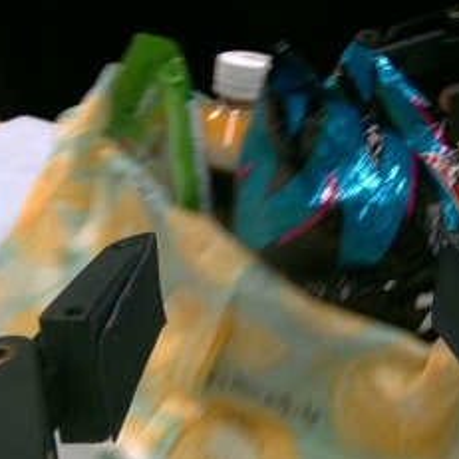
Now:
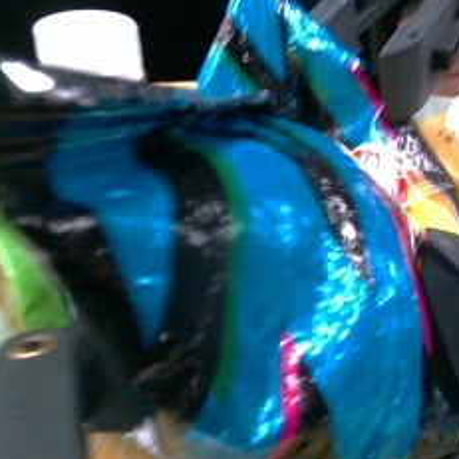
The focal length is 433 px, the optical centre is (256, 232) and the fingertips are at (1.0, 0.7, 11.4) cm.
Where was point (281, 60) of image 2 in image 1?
[368, 91]
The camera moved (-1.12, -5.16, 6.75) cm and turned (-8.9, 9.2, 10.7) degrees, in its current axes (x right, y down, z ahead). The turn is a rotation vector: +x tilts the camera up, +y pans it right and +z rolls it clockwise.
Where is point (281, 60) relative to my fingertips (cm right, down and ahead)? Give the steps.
In image 1: (368, 91)
Lens distortion: small
Corrected for the turn = (368, 91) rotated by (8.9, -9.2, -10.7) degrees = (266, 4)
Shift in y = 4 - 60 = -56 px
Pixels from centre = 4 - 232 = -228 px
Depth = (focal length · move down - pixels from centre · move ahead) / shift = (433 · (-5.16) - (-228) · 6.75) / (-56) = (-2234.28 - (-1539)) / (-56) = -695.28 / (-56) = 12.4 cm
Right of the camera = (x - centre x) · depth / focal length = (281 - 256) · 12.4 / 433 = 0.7 cm
Down from the camera = (y - centre y) · depth / focal length = (60 - 232) · 12.4 / 433 = -4.9 cm
Offset = (right, down, depth) - fingertips = (0.7, -4.9, 12.4) - (1.0, 0.7, 11.4) = (-0.3, -5.6, 1.0) cm
Between the fingers? no
